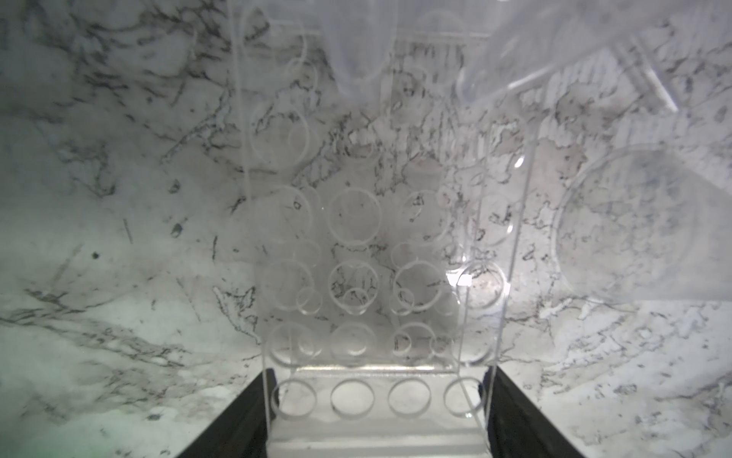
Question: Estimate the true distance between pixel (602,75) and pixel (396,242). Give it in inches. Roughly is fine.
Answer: 4 inches

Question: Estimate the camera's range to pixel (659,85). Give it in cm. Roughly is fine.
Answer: 9 centimetres

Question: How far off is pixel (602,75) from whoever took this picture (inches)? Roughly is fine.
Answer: 4 inches

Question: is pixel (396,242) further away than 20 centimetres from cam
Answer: nope

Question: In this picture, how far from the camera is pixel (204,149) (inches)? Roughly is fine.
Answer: 4 inches

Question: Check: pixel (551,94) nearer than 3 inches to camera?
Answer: nope

